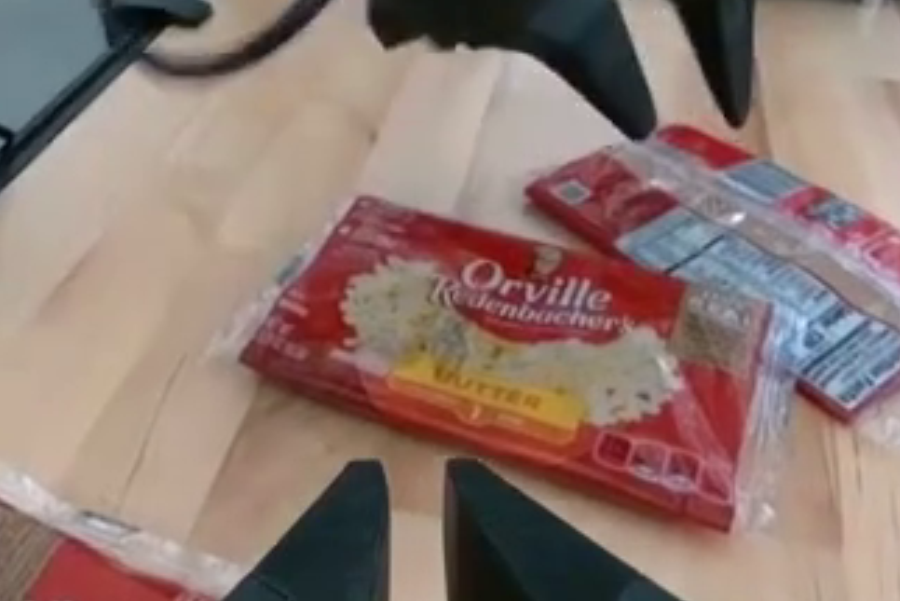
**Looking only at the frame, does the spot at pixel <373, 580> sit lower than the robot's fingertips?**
Yes.

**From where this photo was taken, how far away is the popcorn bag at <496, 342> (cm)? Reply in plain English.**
The popcorn bag at <496, 342> is at a depth of 31.2 centimeters.

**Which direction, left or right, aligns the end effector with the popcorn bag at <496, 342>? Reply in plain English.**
The side of the gripper that the popcorn bag at <496, 342> is on is the right.

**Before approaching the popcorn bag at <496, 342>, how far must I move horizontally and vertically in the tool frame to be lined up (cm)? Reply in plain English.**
The in-plane displacement from the gripper axis to the popcorn bag at <496, 342> amounts to 4.4 centimeters to the right and 5.5 centimeters down.

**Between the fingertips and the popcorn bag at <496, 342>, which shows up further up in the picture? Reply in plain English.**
In the picture, the popcorn bag at <496, 342> appears further up.

